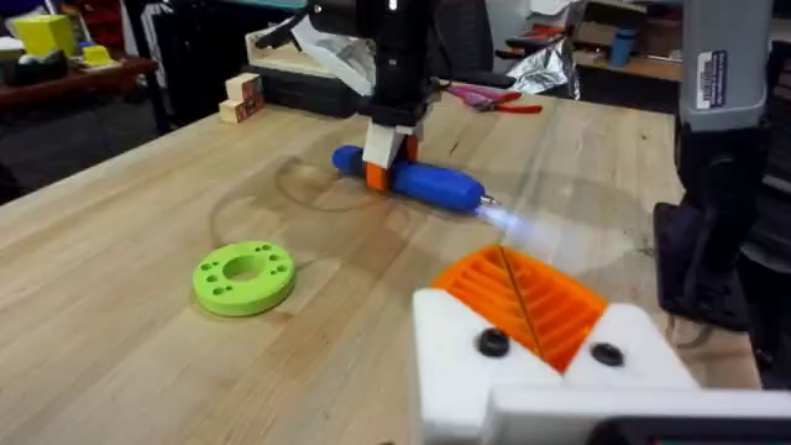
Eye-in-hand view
breadth of the green disc	87 millimeters
foreground pick, the green disc vs the screwdriver	the green disc
Euclidean distance the screwdriver located at (438,186) to the green disc located at (242,277)	240 millimeters
